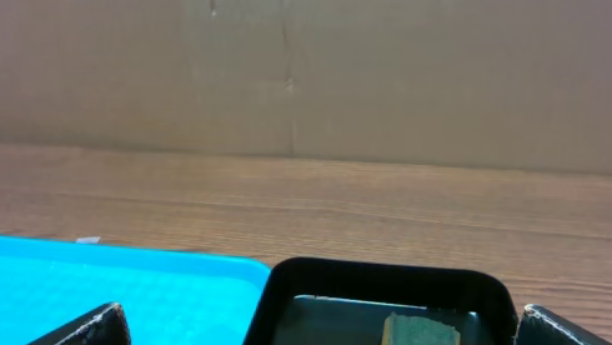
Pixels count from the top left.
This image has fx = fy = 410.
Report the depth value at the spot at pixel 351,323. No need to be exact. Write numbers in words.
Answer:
Three hundred thirty-three millimetres
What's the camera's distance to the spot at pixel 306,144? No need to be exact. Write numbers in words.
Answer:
Six hundred fifty-seven millimetres
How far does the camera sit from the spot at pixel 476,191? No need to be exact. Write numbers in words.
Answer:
Five hundred thirty-nine millimetres
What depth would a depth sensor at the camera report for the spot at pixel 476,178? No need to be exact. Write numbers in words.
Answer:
Five hundred seventy-nine millimetres
